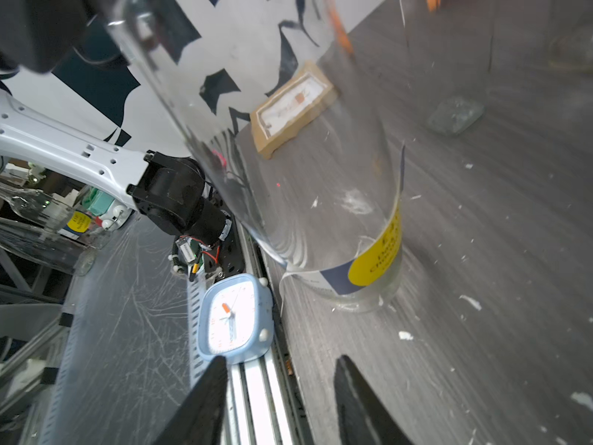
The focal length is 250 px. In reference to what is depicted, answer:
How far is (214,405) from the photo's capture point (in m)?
0.073

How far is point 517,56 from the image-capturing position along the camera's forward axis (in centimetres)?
29.6

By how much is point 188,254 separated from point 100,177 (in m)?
0.164

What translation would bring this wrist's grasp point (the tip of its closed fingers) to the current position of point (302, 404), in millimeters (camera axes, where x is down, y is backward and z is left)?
(116, -150, -9)

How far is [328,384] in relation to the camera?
238mm

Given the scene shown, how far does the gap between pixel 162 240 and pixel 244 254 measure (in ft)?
0.827

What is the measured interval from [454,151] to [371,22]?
0.358 m

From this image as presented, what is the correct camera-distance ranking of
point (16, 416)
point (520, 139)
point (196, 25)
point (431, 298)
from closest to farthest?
point (196, 25) → point (431, 298) → point (520, 139) → point (16, 416)

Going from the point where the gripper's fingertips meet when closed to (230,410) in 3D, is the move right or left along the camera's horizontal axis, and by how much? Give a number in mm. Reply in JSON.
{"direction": "left", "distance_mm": 70}

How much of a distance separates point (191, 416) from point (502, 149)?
32.4 cm

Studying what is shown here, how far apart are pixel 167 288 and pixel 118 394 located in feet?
0.524

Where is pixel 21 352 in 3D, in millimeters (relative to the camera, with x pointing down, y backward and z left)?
(298, -578, 677)

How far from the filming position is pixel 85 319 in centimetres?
54.0

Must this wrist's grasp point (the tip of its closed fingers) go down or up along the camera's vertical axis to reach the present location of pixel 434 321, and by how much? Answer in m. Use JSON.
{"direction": "down", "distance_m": 0.029}

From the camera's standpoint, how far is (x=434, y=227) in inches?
10.07

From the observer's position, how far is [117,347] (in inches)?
16.91

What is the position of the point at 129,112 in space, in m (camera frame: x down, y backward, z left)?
(-0.231, -0.544, 0.376)

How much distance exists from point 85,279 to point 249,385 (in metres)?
0.622

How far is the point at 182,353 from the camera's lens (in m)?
0.344

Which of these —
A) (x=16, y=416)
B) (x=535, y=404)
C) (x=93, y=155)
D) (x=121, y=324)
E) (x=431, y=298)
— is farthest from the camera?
(x=16, y=416)

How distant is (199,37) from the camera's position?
0.075 meters

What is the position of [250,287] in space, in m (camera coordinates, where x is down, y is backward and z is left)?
(0.075, -0.305, 0.058)

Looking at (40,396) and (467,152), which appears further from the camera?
(40,396)

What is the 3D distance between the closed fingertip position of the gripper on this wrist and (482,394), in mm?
178

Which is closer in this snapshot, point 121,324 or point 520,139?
point 520,139

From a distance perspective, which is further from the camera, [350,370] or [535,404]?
[535,404]

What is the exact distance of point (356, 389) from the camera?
0.244 ft
